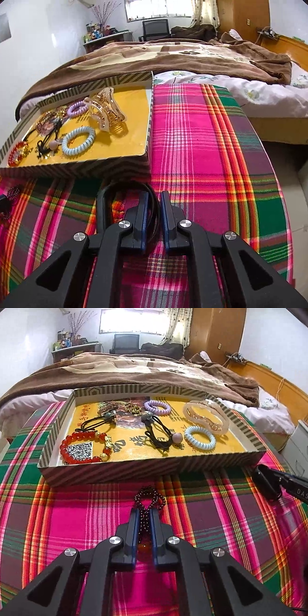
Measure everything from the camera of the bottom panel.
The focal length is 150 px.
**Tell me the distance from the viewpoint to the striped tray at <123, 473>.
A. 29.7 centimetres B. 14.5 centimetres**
B

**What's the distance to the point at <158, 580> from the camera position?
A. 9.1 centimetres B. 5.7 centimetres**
A

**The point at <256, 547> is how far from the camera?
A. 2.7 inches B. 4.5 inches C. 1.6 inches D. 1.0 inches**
B

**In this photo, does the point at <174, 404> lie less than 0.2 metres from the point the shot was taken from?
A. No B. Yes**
A

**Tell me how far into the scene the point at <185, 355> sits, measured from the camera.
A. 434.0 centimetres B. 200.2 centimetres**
B

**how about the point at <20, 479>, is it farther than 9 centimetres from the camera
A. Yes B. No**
A

